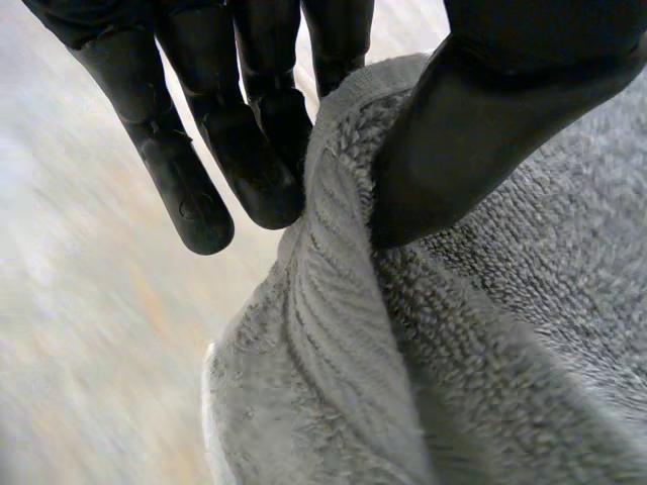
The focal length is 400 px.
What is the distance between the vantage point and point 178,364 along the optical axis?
46.6 cm

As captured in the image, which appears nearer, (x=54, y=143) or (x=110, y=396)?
(x=110, y=396)

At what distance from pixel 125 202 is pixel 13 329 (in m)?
0.205

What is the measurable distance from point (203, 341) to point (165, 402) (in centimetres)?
7.9

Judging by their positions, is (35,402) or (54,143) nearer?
(35,402)

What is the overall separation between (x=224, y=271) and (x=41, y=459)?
0.930 feet

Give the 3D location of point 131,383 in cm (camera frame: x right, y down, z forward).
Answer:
(-22.5, 16.1, 46.0)

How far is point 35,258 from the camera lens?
1.690 ft

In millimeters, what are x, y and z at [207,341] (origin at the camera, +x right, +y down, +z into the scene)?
(-140, 114, 475)

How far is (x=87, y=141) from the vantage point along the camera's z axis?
57.3cm

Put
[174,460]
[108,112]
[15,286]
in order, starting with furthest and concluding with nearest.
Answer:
[108,112]
[15,286]
[174,460]

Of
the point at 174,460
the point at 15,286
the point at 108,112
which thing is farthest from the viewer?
the point at 108,112

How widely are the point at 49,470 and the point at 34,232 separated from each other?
29.4cm

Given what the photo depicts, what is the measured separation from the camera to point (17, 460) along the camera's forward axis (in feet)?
1.423

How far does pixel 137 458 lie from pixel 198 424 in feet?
0.237

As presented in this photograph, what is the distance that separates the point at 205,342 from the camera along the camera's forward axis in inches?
18.68

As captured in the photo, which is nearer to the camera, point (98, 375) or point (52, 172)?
point (98, 375)

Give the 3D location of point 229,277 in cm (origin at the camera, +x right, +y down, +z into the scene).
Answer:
(-12.0, 4.0, 50.3)

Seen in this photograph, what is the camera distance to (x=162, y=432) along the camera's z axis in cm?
43.9

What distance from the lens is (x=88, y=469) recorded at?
1.407 feet

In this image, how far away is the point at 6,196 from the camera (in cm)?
54.6

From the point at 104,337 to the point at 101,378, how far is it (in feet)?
0.155

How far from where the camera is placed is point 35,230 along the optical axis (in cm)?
52.7
